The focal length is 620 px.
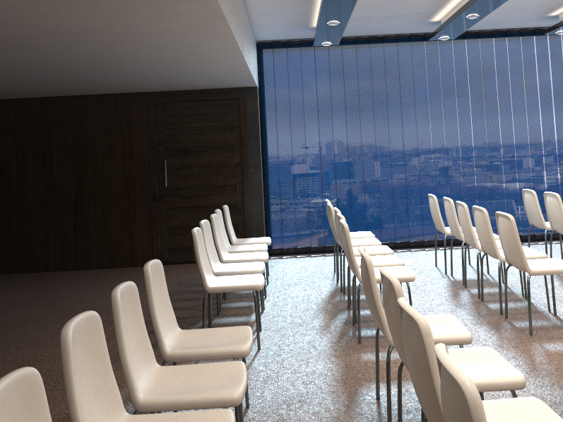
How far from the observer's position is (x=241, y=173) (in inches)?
349

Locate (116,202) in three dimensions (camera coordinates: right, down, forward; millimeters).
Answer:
(-2319, -131, 8881)

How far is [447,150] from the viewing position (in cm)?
898

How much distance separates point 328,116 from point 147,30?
465 cm

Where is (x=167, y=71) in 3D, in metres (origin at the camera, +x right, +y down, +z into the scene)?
(-1.29, -1.57, 6.85)

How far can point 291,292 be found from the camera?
22.1 feet

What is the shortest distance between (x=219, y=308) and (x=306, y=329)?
1.09 meters

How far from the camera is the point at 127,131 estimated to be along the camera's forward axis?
879cm

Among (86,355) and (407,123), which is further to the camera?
(407,123)

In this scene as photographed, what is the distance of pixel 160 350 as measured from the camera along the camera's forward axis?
326 cm

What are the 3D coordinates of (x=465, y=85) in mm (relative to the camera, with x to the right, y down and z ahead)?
(2717, -1844, 8923)

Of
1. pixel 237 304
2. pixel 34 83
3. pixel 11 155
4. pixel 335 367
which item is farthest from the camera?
pixel 11 155

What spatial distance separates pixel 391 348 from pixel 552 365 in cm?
150

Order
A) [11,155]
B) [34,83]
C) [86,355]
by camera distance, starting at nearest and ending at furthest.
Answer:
1. [86,355]
2. [34,83]
3. [11,155]

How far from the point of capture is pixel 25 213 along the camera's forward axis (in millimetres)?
8912

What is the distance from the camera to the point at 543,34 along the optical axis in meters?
8.84

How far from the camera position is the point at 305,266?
8206mm

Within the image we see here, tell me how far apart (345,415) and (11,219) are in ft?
22.4

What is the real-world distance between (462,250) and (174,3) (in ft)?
13.5

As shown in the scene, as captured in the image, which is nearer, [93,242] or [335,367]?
[335,367]

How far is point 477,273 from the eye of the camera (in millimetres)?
5966

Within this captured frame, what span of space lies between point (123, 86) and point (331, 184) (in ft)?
10.6

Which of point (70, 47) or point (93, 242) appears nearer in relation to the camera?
point (70, 47)
